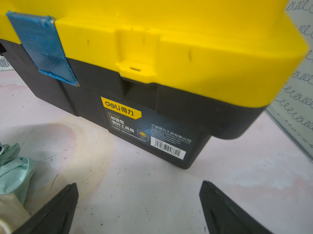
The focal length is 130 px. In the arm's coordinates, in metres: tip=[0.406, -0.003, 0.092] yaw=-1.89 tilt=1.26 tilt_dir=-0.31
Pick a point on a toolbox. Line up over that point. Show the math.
Toolbox: pixel (134, 50)
Spot straight below the gripper: (140, 214)
Gap right in the picture ~ 0.000 m
Gap up in the picture ~ 0.052 m
Picture right, in the arm's axes = (cos(yaw), sin(yaw)) = (cos(-1.89), sin(-1.89)) = (-0.314, -0.949)
Picture up, in the arm's axes = (-sin(yaw), cos(yaw)) = (0.949, -0.314)
Move = gap right * picture right + gap up * picture up = 0.000 * (-0.314, -0.949) + 0.052 * (0.949, -0.314) = (0.049, -0.016) m
Goal = tip + move = (0.406, -0.003) + (0.049, -0.016) = (0.455, -0.019) m
Distance to move = sqrt(0.049**2 + (-0.016)**2) = 0.052 m
Lined up to begin with (within 0.02 m)? 0.052 >= 0.02, so no
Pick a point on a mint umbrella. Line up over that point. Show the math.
Mint umbrella: pixel (11, 169)
Spot straight below the gripper: (140, 214)
Gap right in the picture ~ -0.140 m
Gap up in the picture ~ 0.032 m
Picture right, in the arm's axes = (cos(yaw), sin(yaw)) = (cos(-1.89), sin(-1.89)) = (-0.314, -0.949)
Picture up, in the arm's axes = (-sin(yaw), cos(yaw)) = (0.949, -0.314)
Move = gap right * picture right + gap up * picture up = -0.140 * (-0.314, -0.949) + 0.032 * (0.949, -0.314) = (0.074, 0.123) m
Goal = tip + move = (0.406, -0.003) + (0.074, 0.123) = (0.480, 0.120) m
Distance to move = sqrt(0.074**2 + 0.123**2) = 0.144 m
Lined up to begin with (within 0.02 m)? 0.144 >= 0.02, so no
